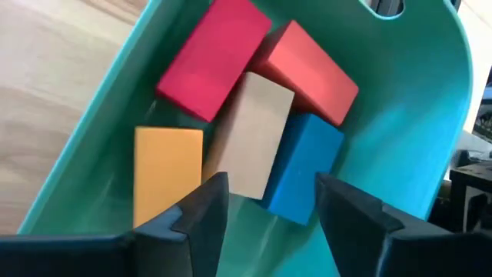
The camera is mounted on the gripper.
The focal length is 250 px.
Q: Determine if the pale orange bar at (167, 147) is positioned left of the end effector. Return a boolean.
A: true
Q: how far in front of the tool tip is the red block at (198, 79), along the approach
[cm]
A: approximately 2.1 cm
Q: Is the blue block at (311, 138) inside 2.8 cm of the manipulator's finger tips? Return a boolean.
A: false
Q: How far into the scene is the pale orange bar at (167, 147), counting from the camera in cm?
A: approximately 10.8 cm
Q: Does the hand have to go higher or lower in its camera image to point at the red block at (198, 79)?
A: up
Q: What lateral offset separates the red block at (198, 79) from the gripper's fingertips in cm?
A: left: 3.4 cm
